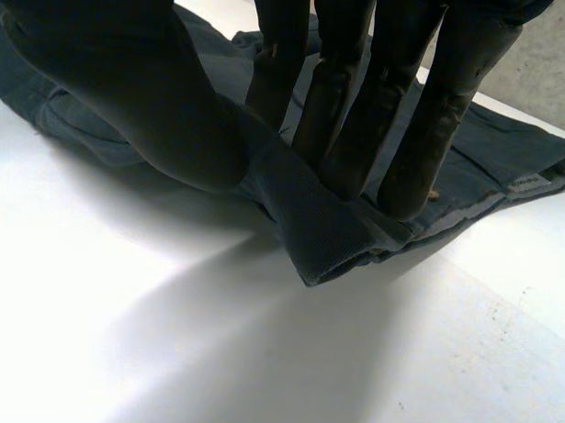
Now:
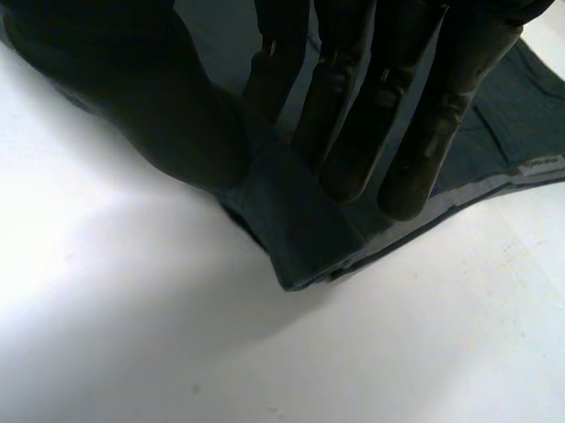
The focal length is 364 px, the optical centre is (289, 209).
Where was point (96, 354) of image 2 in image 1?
out of view
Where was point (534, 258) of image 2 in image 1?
[528, 314]
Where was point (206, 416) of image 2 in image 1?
out of view
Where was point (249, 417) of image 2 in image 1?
out of view
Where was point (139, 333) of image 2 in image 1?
out of view
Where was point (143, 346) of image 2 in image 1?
out of view
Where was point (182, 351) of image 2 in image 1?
out of view
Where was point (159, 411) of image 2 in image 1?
out of view
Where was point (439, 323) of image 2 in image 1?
out of view
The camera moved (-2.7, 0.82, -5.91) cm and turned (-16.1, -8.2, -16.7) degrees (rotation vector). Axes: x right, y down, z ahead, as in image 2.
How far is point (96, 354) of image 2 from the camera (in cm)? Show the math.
Same point in image 1: out of view, so can't triangulate
Estimated depth ≈ 13.1 cm
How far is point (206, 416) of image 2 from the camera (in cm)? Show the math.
Same point in image 1: out of view, so can't triangulate
Estimated depth ≈ 13.2 cm
